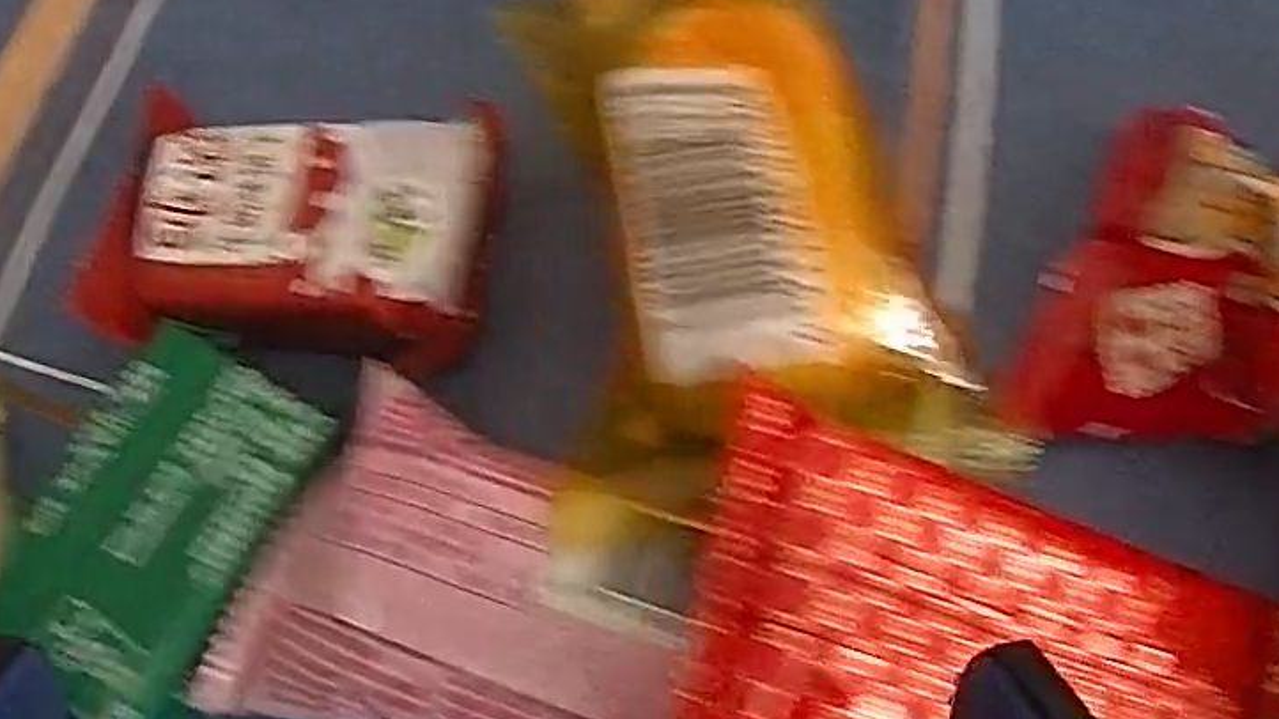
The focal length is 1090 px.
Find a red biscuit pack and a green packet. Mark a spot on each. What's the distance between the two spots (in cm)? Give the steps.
Red biscuit pack: at (355, 241), depth: about 19.1 cm
Green packet: at (197, 450), depth: about 17.9 cm
Gap across the image: about 4.4 cm
Depth gap = 19.1 - 17.9 = 1.2 cm
Total distance = sqrt(gap across the image^2 + depth gap^2) = sqrt(4.4^2 + 1.2^2) = 4.6 cm
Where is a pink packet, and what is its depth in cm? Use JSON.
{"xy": [404, 617], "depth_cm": 15.2}
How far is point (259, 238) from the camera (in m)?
0.197
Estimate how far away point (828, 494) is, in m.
0.137
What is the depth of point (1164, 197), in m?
0.149
